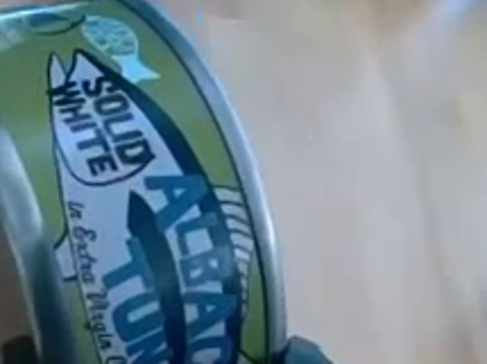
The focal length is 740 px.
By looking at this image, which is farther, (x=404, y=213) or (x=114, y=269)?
(x=404, y=213)

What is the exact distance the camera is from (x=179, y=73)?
98 millimetres

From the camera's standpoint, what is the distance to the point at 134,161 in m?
0.089

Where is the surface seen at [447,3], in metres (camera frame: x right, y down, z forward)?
(0.074, -0.066, 0.302)

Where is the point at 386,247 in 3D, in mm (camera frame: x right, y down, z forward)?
(38, 18, 212)

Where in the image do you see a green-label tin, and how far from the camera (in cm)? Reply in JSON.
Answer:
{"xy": [100, 238], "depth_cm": 8.5}

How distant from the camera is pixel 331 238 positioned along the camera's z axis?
0.207 m

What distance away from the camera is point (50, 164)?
3.34 inches

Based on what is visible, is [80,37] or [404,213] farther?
[404,213]

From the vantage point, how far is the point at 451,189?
0.776ft

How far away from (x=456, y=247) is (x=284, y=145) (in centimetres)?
5.6

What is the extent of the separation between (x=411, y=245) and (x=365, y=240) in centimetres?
1.4

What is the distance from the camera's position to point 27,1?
226 millimetres

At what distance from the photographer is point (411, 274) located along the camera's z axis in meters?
0.209

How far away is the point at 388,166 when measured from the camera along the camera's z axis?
23.3 cm

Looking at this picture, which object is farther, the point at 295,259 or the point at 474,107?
the point at 474,107

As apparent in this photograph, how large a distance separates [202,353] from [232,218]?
1.8cm

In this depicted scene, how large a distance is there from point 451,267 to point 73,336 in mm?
152
